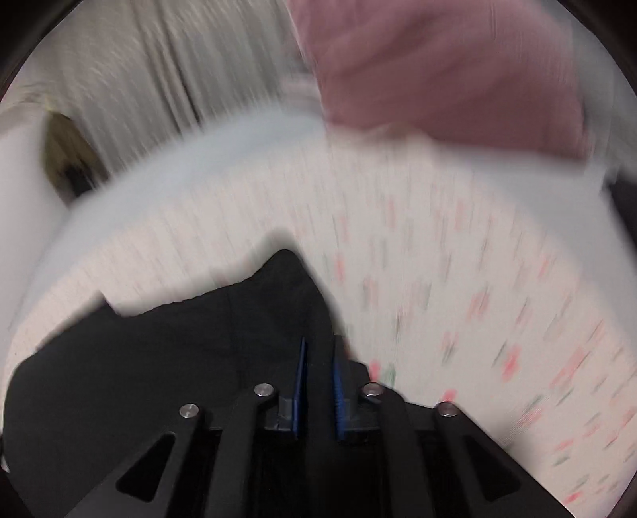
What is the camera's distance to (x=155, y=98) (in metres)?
1.18

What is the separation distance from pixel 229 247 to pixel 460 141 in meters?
0.33

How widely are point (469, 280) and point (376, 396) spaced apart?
12.7cm

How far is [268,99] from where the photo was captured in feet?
5.12

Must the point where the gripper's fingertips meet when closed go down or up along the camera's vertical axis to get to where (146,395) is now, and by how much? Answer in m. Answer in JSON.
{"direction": "down", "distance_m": 0.044}

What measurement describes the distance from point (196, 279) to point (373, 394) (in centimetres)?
19.8

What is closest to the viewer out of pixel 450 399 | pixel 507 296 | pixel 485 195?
pixel 450 399

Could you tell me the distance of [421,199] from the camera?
221 millimetres

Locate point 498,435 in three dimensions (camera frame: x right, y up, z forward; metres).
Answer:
(0.100, -0.087, 0.088)

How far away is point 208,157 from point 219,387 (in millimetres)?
543

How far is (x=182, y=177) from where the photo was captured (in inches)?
17.34

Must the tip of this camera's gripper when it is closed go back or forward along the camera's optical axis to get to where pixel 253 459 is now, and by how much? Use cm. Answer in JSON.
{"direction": "back", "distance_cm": 7.8}

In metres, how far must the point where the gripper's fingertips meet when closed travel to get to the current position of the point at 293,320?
0.02

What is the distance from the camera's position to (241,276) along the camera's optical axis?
0.20 metres

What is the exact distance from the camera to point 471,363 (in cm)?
12.0

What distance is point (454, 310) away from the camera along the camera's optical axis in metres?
0.14

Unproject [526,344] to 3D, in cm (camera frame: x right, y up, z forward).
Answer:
(13.6, -4.2, 11.4)

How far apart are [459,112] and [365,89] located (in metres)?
0.13

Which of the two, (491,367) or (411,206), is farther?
(411,206)

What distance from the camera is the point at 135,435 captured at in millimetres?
107

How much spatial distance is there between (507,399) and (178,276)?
291 mm

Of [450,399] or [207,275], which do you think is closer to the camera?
[450,399]

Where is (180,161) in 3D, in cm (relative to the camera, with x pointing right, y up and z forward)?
(-39.2, 33.3, 55.7)

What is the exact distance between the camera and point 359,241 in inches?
7.91

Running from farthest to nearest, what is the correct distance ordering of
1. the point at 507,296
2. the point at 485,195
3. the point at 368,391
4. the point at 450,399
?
the point at 485,195 → the point at 507,296 → the point at 450,399 → the point at 368,391

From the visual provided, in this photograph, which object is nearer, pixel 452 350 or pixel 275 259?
pixel 452 350

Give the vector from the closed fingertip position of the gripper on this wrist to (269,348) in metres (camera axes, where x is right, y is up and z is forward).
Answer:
(-0.029, -0.002, 0.006)
